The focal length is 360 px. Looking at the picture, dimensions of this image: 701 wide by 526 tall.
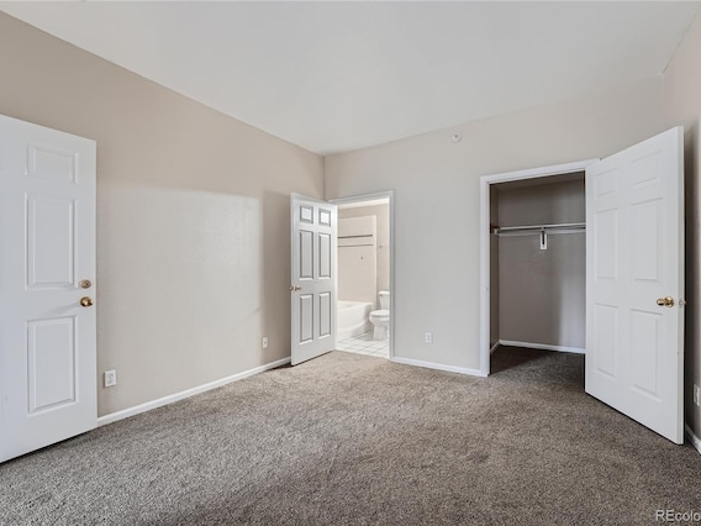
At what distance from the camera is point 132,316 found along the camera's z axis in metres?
2.70

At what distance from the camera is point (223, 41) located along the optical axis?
2353 millimetres

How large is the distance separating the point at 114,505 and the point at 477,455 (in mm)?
1943

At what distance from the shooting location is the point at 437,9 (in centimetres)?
208

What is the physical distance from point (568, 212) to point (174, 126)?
4.70 meters

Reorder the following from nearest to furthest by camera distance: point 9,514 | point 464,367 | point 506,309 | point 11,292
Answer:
point 9,514
point 11,292
point 464,367
point 506,309

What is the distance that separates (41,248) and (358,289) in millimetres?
4893

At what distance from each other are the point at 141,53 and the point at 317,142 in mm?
2075

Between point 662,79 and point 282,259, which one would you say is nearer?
point 662,79

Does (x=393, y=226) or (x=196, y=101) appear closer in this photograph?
(x=196, y=101)

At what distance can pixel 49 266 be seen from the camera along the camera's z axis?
86.4 inches

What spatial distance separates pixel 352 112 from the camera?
345cm

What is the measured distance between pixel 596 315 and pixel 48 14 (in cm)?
436

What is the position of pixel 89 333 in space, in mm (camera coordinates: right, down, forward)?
(-1762, 480, 2372)

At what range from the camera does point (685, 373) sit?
2493mm

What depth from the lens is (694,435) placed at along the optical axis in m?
2.30

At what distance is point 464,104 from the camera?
3.33m

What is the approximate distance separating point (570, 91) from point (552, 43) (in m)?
0.86

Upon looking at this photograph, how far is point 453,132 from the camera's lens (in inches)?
150

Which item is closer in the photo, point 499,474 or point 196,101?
point 499,474

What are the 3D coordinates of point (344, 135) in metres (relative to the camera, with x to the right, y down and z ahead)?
(-0.07, -1.42, 4.01)

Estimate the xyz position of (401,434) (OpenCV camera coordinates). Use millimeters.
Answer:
(342, 1152, 2428)

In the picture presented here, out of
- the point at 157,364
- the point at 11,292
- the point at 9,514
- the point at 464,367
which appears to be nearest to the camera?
the point at 9,514
